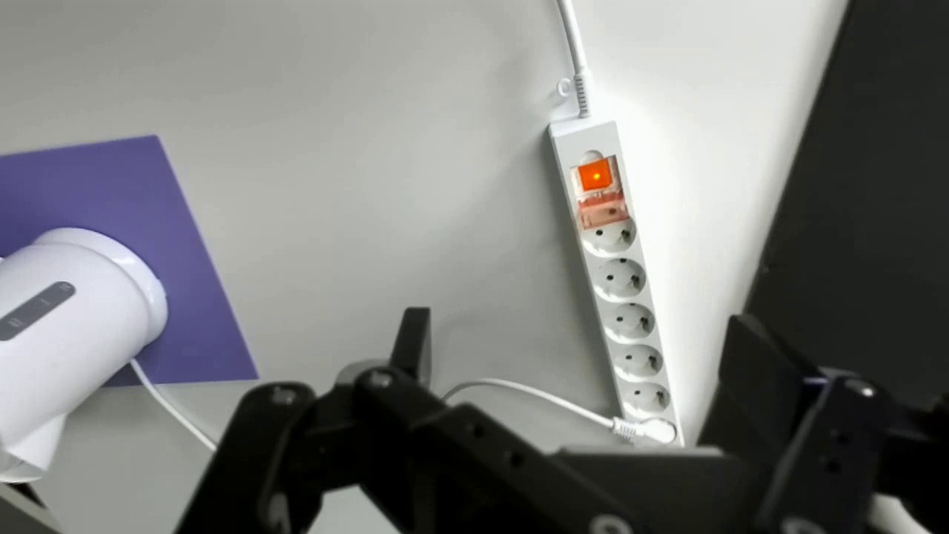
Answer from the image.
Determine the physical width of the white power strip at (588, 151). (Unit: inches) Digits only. 1.9
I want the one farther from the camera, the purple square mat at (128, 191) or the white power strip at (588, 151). purple square mat
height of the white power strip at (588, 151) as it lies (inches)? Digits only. 2.0
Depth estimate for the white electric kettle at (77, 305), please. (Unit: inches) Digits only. 17.4
